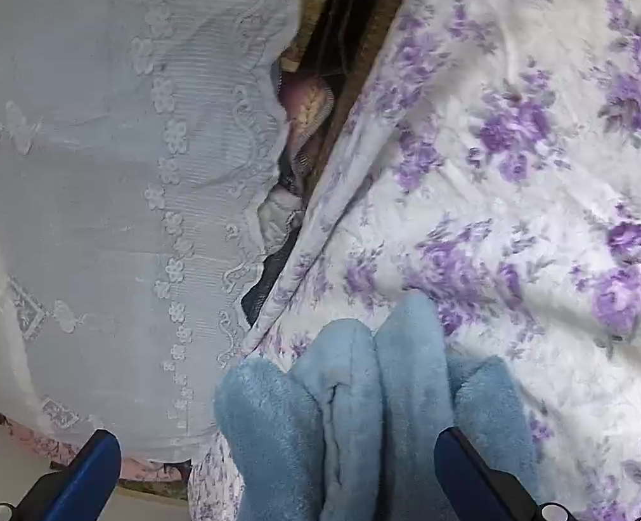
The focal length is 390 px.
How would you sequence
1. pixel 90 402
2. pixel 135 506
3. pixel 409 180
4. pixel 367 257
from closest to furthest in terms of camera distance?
pixel 409 180 → pixel 367 257 → pixel 90 402 → pixel 135 506

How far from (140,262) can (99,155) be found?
9.01 inches

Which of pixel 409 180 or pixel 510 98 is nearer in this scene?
pixel 510 98

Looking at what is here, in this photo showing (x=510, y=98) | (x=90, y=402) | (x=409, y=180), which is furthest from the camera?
(x=90, y=402)

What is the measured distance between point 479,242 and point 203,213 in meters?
0.484

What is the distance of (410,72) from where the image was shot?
0.204 m

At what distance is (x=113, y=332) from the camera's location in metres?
0.763

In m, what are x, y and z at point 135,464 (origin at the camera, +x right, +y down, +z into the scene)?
(-0.826, 0.900, 1.444)

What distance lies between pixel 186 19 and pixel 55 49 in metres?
0.193

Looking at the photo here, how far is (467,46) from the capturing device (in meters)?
0.172

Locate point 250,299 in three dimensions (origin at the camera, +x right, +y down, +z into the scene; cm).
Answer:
(-13.2, 7.3, 72.3)

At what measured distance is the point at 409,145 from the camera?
0.242 metres

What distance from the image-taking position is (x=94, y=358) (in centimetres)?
80.9

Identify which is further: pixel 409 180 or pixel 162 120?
pixel 162 120

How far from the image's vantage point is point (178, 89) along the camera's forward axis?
0.429 m

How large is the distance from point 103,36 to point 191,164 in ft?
0.729

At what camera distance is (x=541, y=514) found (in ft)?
0.206

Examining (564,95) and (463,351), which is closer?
(564,95)

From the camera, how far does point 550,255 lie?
13.7 cm

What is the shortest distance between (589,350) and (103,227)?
681mm

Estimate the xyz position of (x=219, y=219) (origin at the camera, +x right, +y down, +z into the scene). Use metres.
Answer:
(-0.156, -0.066, 0.595)

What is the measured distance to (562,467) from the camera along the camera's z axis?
0.105m

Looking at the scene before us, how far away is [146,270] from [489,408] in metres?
0.664
